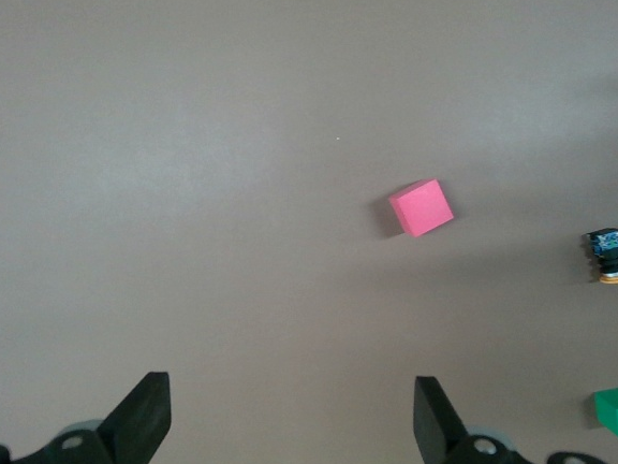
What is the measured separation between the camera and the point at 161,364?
649mm

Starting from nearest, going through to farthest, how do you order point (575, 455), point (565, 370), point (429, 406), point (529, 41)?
point (575, 455), point (429, 406), point (529, 41), point (565, 370)

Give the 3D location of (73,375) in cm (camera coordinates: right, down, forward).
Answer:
(-37.1, 22.6, 65.3)

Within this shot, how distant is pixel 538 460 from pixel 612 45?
2.123 ft

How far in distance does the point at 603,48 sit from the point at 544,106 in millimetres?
113

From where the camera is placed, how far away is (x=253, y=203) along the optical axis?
618 millimetres

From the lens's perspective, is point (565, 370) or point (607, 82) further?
point (565, 370)

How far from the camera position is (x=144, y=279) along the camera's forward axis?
0.633 meters

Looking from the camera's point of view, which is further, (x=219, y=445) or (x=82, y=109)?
(x=219, y=445)

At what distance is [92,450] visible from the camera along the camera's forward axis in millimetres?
101

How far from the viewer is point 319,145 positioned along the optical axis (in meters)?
0.607

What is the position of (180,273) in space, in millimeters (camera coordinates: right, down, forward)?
(-194, 63, 632)

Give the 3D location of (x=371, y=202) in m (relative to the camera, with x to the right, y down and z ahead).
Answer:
(0.093, -0.043, 0.615)

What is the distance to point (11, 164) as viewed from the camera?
61.5 cm

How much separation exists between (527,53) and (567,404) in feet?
1.792

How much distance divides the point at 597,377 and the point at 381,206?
1.461ft

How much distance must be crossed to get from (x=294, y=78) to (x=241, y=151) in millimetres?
128

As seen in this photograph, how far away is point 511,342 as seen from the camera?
2.092 feet

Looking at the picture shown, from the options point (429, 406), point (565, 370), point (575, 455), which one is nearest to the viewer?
point (575, 455)

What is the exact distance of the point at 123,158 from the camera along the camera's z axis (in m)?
0.612

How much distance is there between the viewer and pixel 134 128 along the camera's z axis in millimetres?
607

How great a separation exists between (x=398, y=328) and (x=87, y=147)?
0.535 metres

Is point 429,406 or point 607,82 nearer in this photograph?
point 429,406
